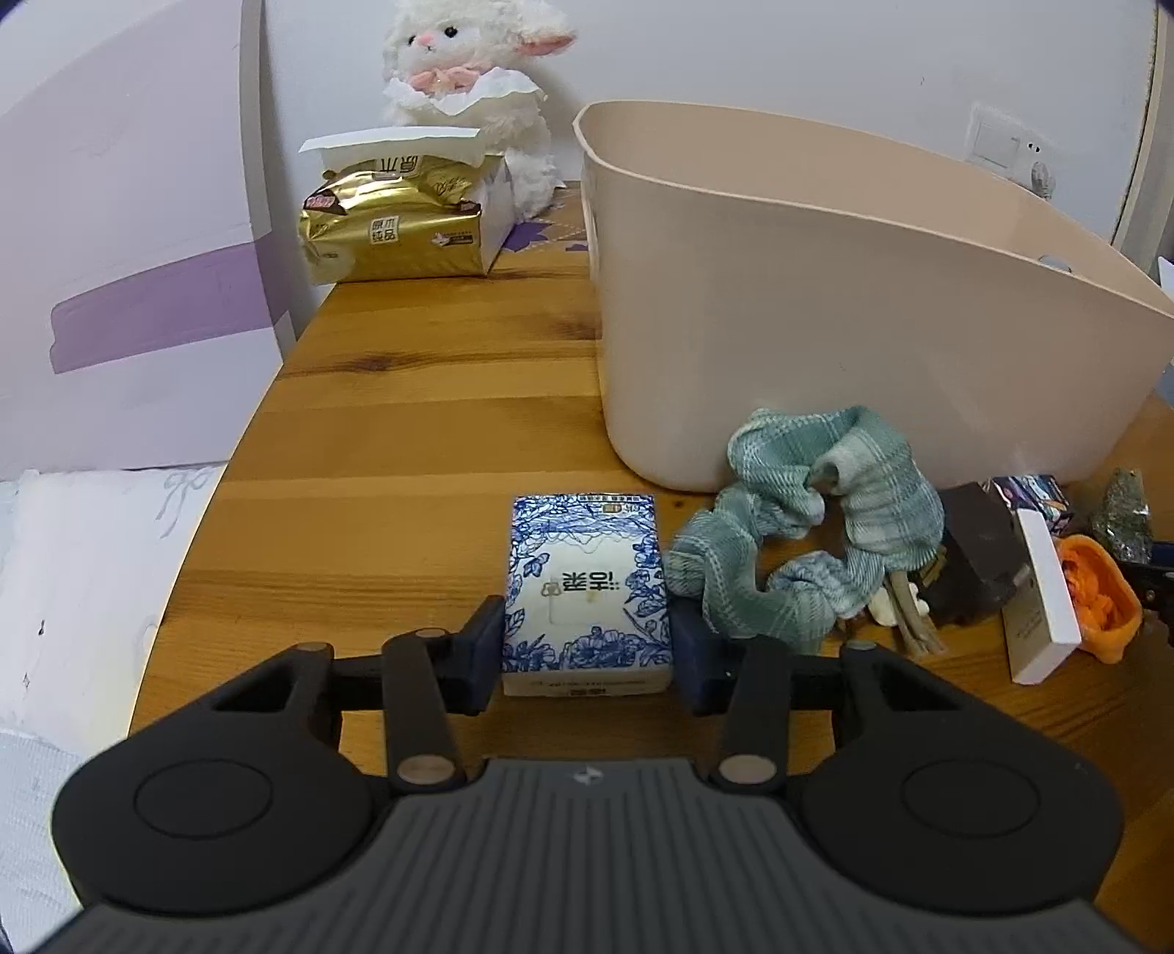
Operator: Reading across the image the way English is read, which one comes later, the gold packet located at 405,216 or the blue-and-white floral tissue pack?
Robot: the blue-and-white floral tissue pack
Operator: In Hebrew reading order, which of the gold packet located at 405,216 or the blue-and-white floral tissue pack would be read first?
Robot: the blue-and-white floral tissue pack
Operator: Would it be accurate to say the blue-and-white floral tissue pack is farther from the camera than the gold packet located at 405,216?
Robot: no
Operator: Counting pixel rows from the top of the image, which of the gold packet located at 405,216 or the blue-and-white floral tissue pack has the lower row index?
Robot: the gold packet
